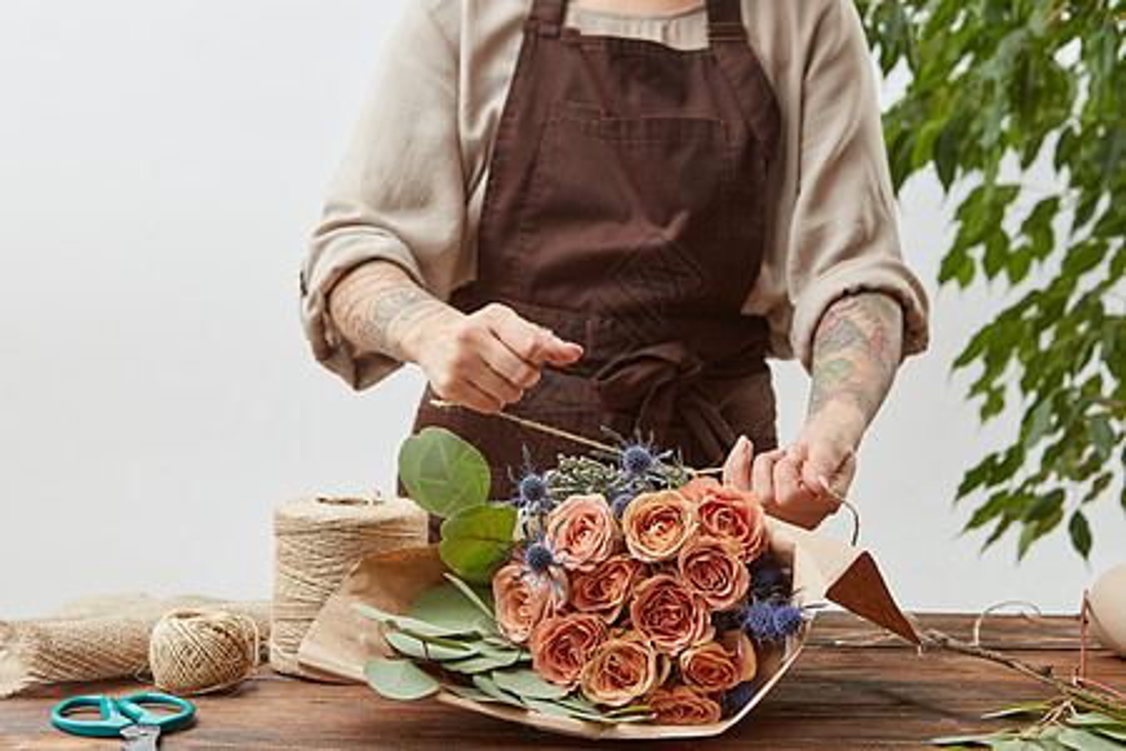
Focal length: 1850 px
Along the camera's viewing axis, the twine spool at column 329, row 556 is 1.38m out.
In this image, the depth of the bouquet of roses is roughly 1.28m.
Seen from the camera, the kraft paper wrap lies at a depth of 1.35m.
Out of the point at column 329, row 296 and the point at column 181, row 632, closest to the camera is the point at column 181, row 632.
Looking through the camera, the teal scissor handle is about 1.29m away.
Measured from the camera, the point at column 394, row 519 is 1.41m away.
